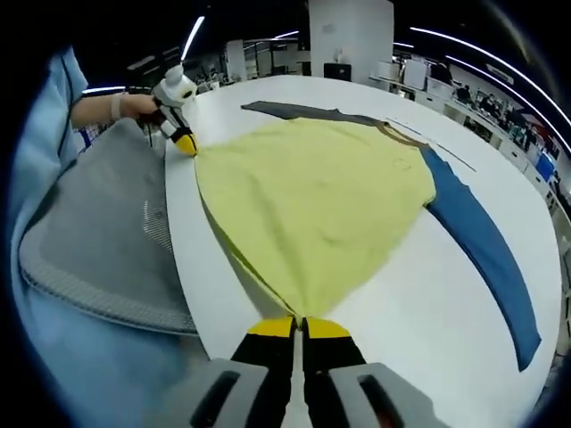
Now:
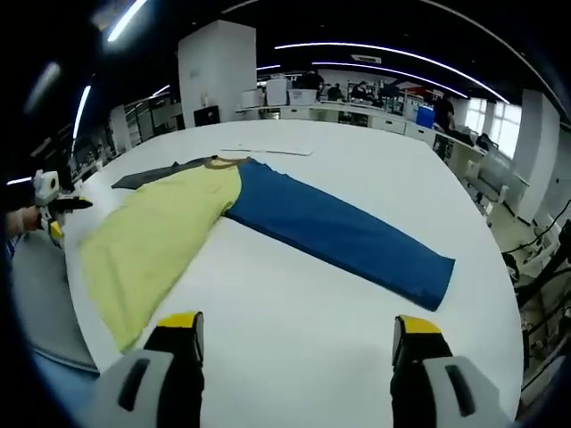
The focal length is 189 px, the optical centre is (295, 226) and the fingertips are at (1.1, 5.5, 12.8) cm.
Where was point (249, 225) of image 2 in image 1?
[454, 235]
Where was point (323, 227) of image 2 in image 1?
[500, 270]
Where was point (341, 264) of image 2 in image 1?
[504, 313]
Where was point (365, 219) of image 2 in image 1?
[518, 276]
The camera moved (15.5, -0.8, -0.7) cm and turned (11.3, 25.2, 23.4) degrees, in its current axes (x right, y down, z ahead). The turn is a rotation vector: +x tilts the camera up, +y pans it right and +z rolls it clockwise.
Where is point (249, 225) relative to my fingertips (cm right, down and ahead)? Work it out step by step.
In image 1: (454, 235)
Lens distortion: too large to triangulate
Depth by eye ≈ 23.5 cm
Right of the camera = (x - centre x) × depth / focal length = (249 - 295) × 23.5 / 189 = -5.7 cm
Down from the camera = (y - centre y) × depth / focal length = (225 - 226) × 23.5 / 189 = -0.1 cm
Offset = (right, down, depth) - fingertips = (-5.7, -0.1, 23.5) - (1.1, 5.5, 12.8) = (-6.8, -5.6, 10.7) cm
Is that point where the fingertips would close? no
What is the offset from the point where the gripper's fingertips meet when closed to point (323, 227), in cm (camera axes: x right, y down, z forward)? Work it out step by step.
In image 1: (500, 270)
Lens distortion: too large to triangulate
Depth by eye ≈ 22.4 cm
Right of the camera = (x - centre x) × depth / focal length = (323 - 295) × 22.4 / 189 = 3.3 cm
Down from the camera = (y - centre y) × depth / focal length = (227 - 226) × 22.4 / 189 = 0.1 cm
Offset = (right, down, depth) - fingertips = (3.3, 0.1, 22.4) - (1.1, 5.5, 12.8) = (2.2, -5.4, 9.6) cm
Is that point where the fingertips would close? no
